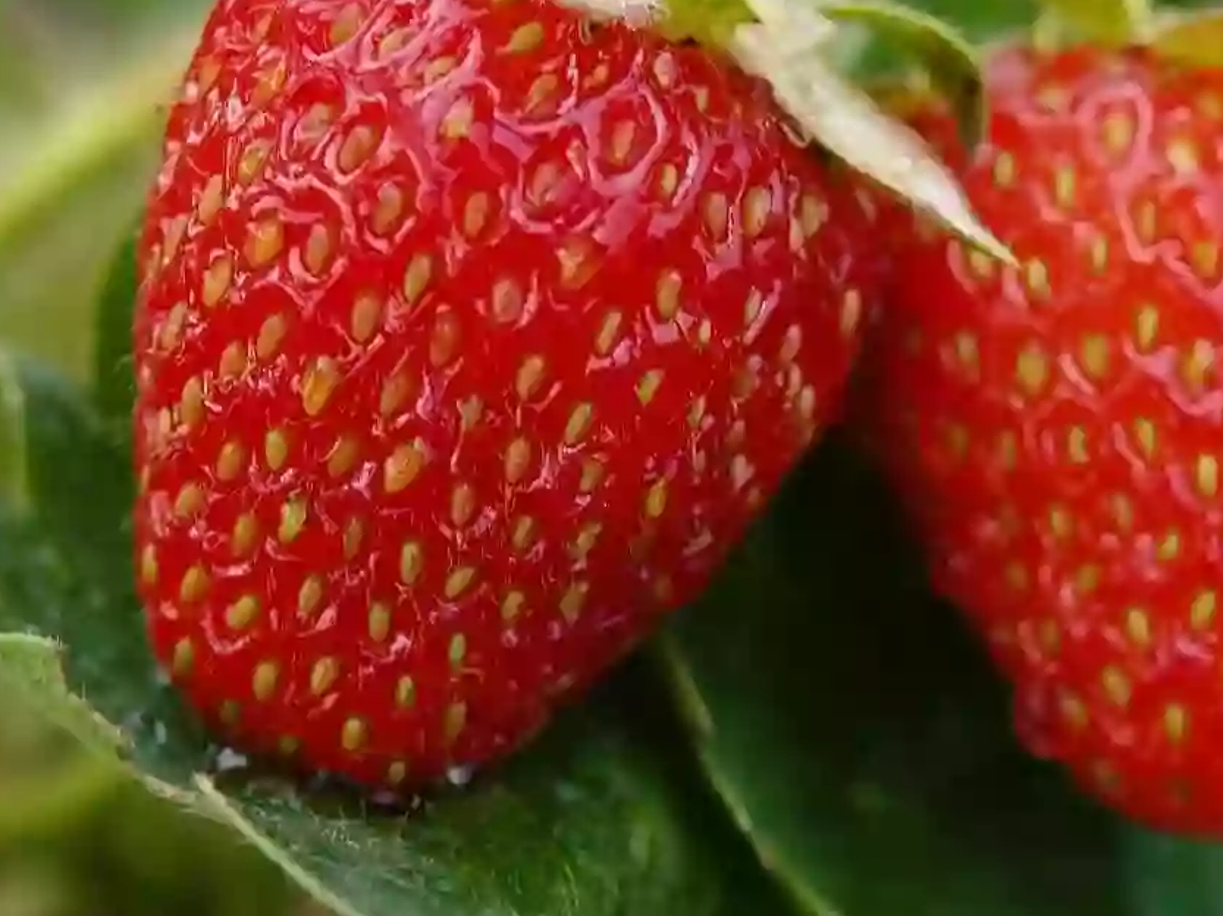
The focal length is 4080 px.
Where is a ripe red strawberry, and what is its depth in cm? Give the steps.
Position in the image: (460, 347)
Endpoints: (341, 767), (558, 2)
Size in the image = √((558 − 341)² + (767 − 2)²) = 795 px
Real size ≈ 3.3 cm
Depth = focal length × real size ÷ size in the image = 4080 × 3.3 ÷ 795 = 16.9 cm
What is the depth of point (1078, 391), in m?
0.178
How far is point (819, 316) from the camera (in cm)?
17.1
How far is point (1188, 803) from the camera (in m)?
0.183
